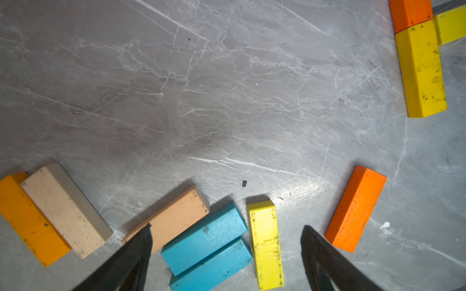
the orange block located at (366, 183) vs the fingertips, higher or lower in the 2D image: higher
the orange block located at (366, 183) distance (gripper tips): 17.4cm
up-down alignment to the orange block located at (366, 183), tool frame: down: 3.0cm
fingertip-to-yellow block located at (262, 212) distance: 8.7cm
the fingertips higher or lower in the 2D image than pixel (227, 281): higher
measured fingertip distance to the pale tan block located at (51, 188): 17.7cm
